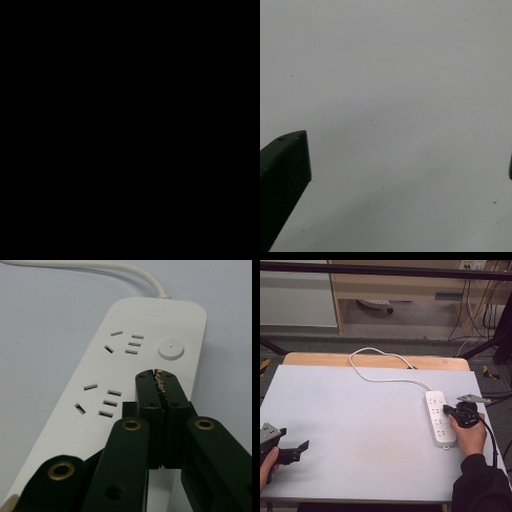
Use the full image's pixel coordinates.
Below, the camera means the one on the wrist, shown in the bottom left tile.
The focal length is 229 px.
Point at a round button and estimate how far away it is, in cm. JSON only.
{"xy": [170, 349], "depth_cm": 12.8}
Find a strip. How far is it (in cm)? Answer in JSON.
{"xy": [122, 359], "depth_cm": 13.2}
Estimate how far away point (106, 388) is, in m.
0.122
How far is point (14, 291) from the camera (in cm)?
25.0
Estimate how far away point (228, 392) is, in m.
0.146
